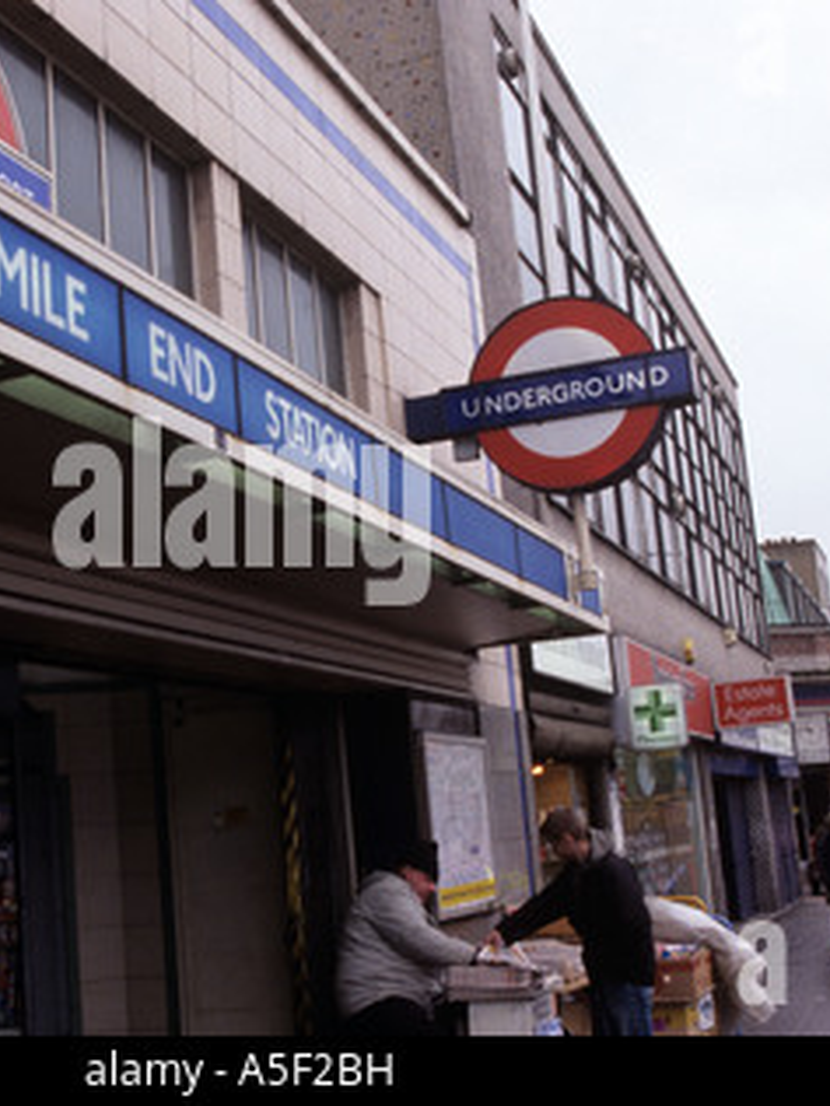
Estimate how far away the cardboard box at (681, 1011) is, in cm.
828.1
